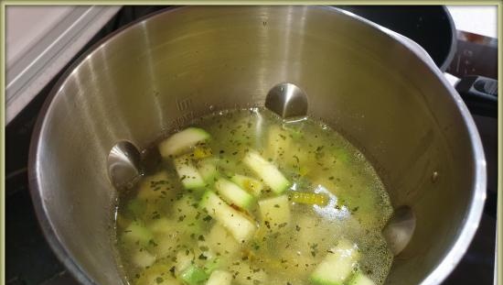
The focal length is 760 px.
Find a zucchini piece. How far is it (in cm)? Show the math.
Pixel: (228, 216)
Edges: (203, 195), (251, 235)
Apparent span = sqrt((251 - 203)^2 + (235 - 195)^2) = 62 px
Real span ≈ 3.6 cm
Depth = focal length * real span / apparent span = 760 * 3.6 / 62 = 44.1 cm
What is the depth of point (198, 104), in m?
0.490
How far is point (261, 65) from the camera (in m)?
0.484
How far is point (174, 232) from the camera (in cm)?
43.3
